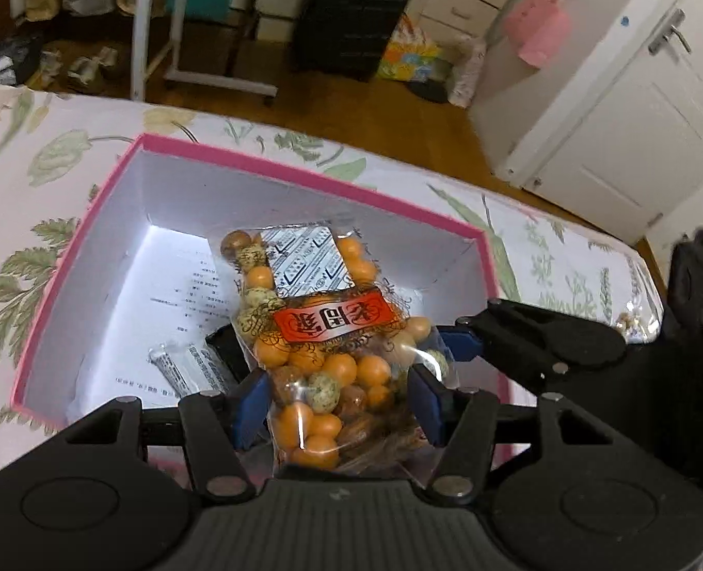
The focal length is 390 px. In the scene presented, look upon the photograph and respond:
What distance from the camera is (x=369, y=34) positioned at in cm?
124.6

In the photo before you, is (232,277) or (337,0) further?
(337,0)

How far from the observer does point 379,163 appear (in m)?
0.491

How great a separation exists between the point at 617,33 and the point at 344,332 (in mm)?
1367

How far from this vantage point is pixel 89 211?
0.190 metres

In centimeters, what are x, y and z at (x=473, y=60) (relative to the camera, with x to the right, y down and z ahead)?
(55.1, -100.1, 145.2)

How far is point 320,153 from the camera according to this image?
1.505 feet

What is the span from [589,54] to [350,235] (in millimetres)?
1294

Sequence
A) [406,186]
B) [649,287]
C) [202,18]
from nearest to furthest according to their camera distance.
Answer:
[406,186]
[649,287]
[202,18]

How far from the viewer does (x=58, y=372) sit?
0.589 ft

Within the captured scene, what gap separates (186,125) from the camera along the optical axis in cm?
40.7

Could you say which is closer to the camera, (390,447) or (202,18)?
(390,447)

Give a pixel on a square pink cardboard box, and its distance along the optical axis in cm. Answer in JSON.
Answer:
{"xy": [90, 214], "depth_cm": 19.2}

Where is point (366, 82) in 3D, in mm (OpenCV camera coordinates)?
(67, -850, 1463)

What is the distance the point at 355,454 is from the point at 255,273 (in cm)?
9.5

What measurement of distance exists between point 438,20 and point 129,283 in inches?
67.64

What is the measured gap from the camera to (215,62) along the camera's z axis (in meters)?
1.130

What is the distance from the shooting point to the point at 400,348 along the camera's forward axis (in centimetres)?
16.7
